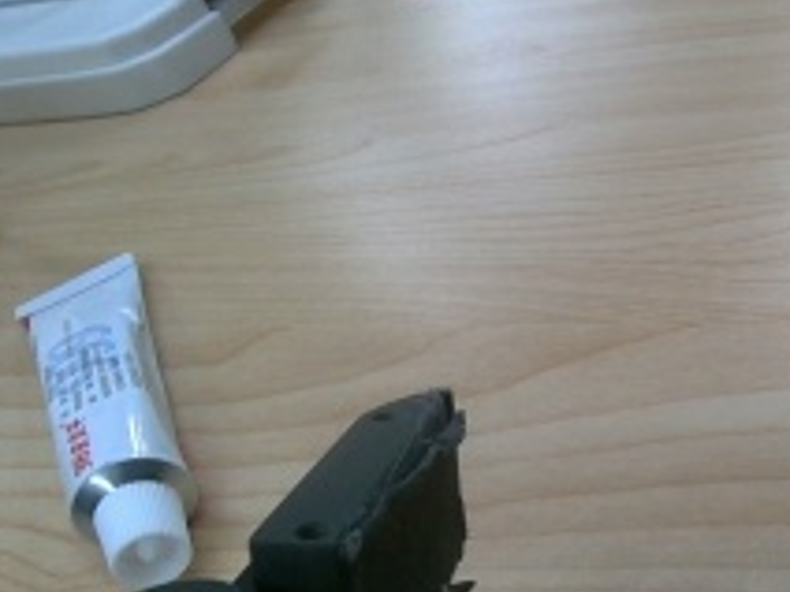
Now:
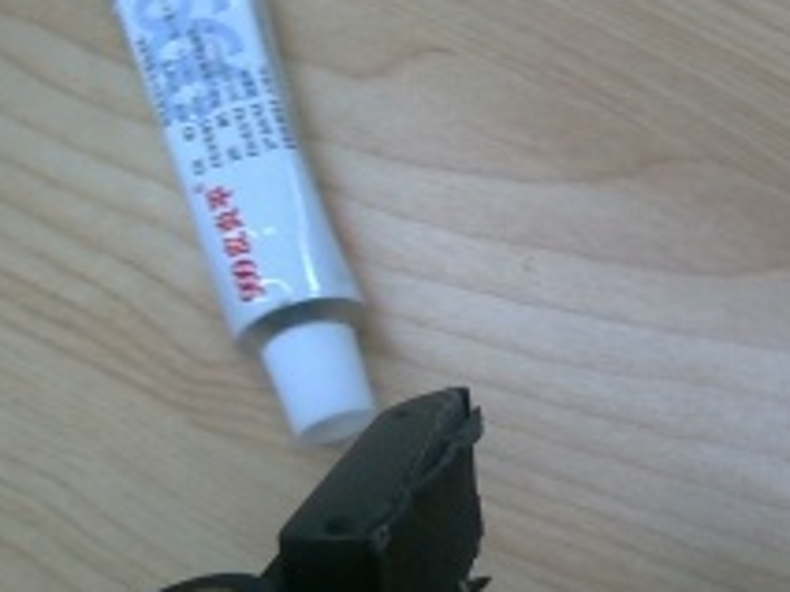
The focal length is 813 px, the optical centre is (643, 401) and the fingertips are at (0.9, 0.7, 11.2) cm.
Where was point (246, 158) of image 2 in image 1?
[102, 399]
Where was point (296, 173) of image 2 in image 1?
[138, 394]
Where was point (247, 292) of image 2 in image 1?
[80, 469]
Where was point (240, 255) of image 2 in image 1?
[81, 449]
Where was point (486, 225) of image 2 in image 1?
[307, 416]
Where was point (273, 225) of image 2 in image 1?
[112, 427]
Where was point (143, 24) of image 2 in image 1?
[50, 358]
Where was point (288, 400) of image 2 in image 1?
[108, 543]
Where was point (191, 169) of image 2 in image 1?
[59, 418]
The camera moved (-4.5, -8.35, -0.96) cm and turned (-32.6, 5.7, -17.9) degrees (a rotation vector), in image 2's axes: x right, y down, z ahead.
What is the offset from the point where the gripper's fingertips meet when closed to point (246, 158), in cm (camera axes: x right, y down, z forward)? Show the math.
Same point in image 1: (102, 399)
Lens distortion: small
With the camera's turn undone = (102, 399) rotated by (32.6, -5.7, 17.9) degrees = (-77, -414)
Shift in y = -414 - 158 = -572 px
Pixels from centre = -414 - 401 = -815 px
Depth = (focal length * move down - pixels from centre * move ahead) / shift = (813 * (-8.35) - (-815) * (-0.96)) / (-572) = (-6788.55 - 782.4) / (-572) = -7570.95 / (-572) = 13.2 cm
Right of the camera = (x - centre x) * depth / focal length = (246 - 643) * 13.2 / 813 = -6.4 cm
Down from the camera = (y - centre y) * depth / focal length = (158 - 401) * 13.2 / 813 = -3.9 cm
Offset = (right, down, depth) - fingertips = (-6.4, -3.9, 13.2) - (0.9, 0.7, 11.2) = (-7.3, -4.6, 2.0) cm
If I closed now, would that point be between the fingertips? no
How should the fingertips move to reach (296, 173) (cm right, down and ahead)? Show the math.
Same point in image 1: (138, 394)
Lens distortion: small
With the camera's turn undone = (138, 394) rotated by (32.6, -5.7, 17.9) degrees = (-23, -401)
Shift in y = -401 - 173 = -574 px
Pixels from centre = -401 - 401 = -802 px
Depth = (focal length * move down - pixels from centre * move ahead) / shift = (813 * (-8.35) - (-802) * (-0.96)) / (-574) = (-6788.55 - 769.92) / (-574) = -7558.47 / (-574) = 13.2 cm
Right of the camera = (x - centre x) * depth / focal length = (296 - 643) * 13.2 / 813 = -5.6 cm
Down from the camera = (y - centre y) * depth / focal length = (173 - 401) * 13.2 / 813 = -3.7 cm
Offset = (right, down, depth) - fingertips = (-5.6, -3.7, 13.2) - (0.9, 0.7, 11.2) = (-6.5, -4.4, 2.0) cm
If I closed now, would that point be between the fingertips? no
